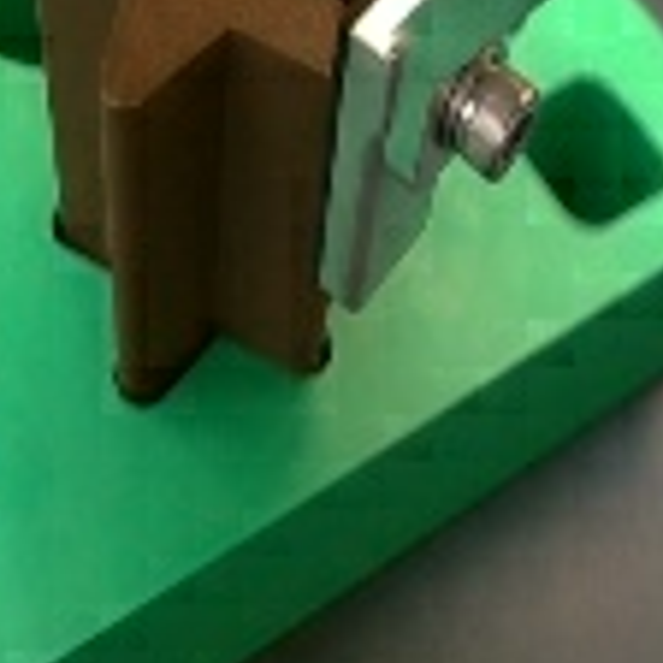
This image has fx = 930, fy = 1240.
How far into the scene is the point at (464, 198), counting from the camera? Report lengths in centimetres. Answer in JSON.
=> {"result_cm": 18.7}
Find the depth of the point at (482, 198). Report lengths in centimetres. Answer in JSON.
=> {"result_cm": 18.8}
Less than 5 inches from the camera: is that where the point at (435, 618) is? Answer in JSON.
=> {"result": false}
